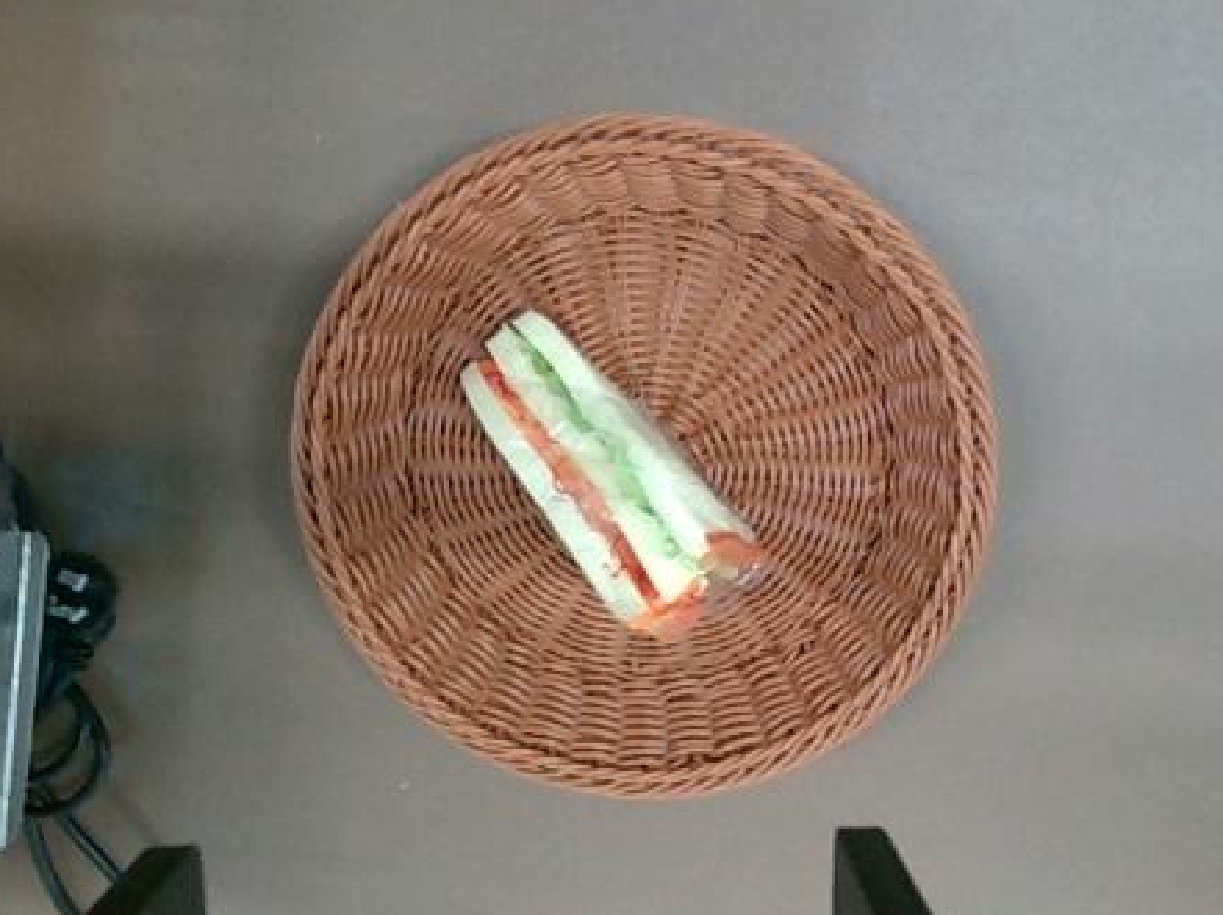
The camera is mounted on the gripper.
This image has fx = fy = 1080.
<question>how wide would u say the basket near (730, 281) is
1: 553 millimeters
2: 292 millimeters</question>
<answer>2</answer>
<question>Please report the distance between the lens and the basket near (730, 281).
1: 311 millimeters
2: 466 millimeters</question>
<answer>2</answer>
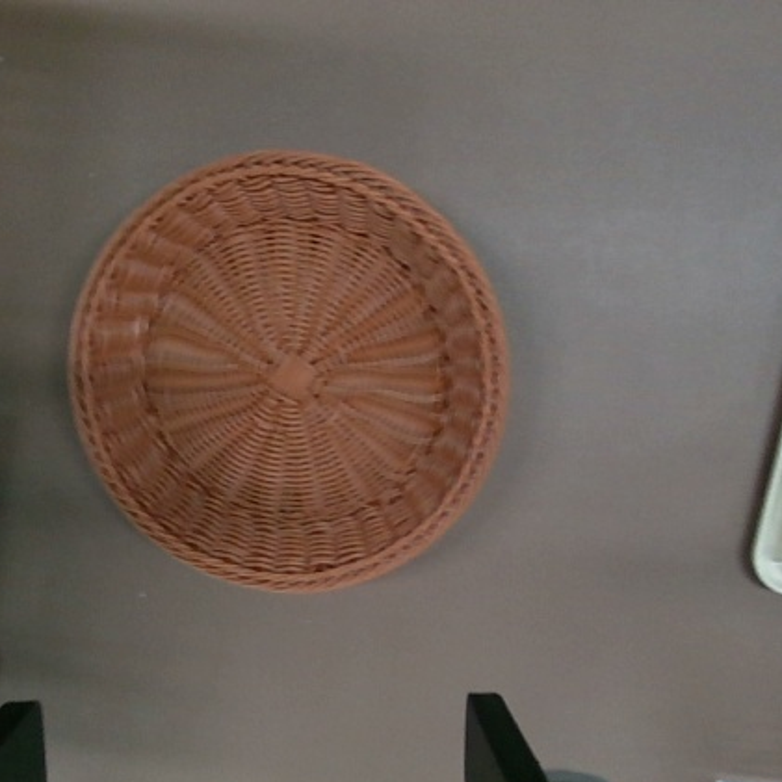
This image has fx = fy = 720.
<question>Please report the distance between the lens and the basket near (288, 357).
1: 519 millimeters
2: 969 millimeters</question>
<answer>1</answer>
